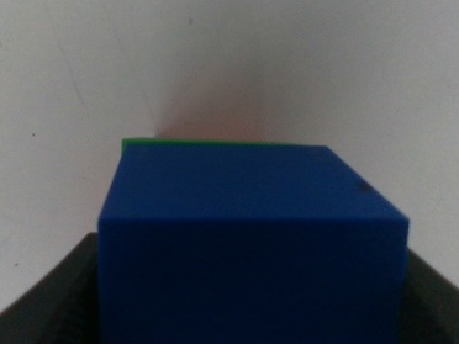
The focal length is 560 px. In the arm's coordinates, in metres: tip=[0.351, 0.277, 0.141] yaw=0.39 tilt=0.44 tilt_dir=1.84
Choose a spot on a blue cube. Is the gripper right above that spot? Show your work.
Blue cube: pixel (252, 239)
Where the gripper would land: (231, 287)
Offset right in the picture: about 0.002 m
Offset up in the picture: about 0.012 m
Picture right, in the arm's axes = (cos(yaw), sin(yaw)) = (cos(0.39), sin(0.39)) = (0.925, 0.380)
Picture up, in the arm's axes = (-sin(yaw), cos(yaw)) = (-0.380, 0.925)
Move = offset right * picture right + offset up * picture up = 0.002 * (0.925, 0.380) + 0.012 * (-0.380, 0.925) = (-0.003, 0.012) m
Target = tip + move = (0.351, 0.277) + (-0.003, 0.012) = (0.348, 0.289) m
Length of the move = sqrt((-0.003)^2 + 0.012^2) = 0.012 m
Lined up (within 0.02 m)? 0.012 < 0.02, so yes
